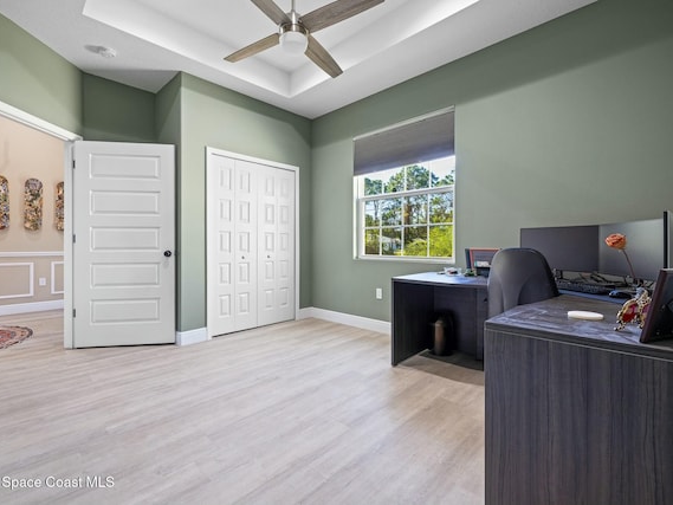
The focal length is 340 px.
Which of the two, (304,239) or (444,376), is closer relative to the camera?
(444,376)

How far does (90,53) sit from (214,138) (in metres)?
1.31

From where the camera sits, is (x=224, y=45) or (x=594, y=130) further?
(x=224, y=45)

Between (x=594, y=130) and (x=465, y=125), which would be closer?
(x=594, y=130)

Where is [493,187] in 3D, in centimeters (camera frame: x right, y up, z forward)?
(145, 60, 312)

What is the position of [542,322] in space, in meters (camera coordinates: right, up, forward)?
(0.70, -0.24, 1.15)

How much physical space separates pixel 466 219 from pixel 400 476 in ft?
7.96

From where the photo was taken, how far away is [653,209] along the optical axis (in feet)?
7.80

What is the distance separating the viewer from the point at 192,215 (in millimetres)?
3658

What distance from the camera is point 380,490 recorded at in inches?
56.9

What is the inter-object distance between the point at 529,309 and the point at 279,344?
2.66 m

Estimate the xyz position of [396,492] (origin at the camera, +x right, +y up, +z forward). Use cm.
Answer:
(26, -102, 143)

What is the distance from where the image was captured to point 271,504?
53.3 inches

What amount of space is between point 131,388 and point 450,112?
3725 mm

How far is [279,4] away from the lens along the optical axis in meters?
2.92

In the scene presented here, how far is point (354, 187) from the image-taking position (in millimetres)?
4312

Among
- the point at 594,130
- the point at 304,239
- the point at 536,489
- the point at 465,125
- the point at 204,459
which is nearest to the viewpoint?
the point at 536,489

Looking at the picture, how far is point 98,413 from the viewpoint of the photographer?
207 centimetres

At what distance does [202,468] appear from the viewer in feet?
5.16

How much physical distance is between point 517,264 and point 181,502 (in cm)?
209

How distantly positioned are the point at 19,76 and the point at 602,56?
15.3ft

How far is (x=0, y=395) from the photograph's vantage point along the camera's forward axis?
2.28 meters

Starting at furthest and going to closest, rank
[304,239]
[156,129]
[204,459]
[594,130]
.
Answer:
[304,239], [156,129], [594,130], [204,459]
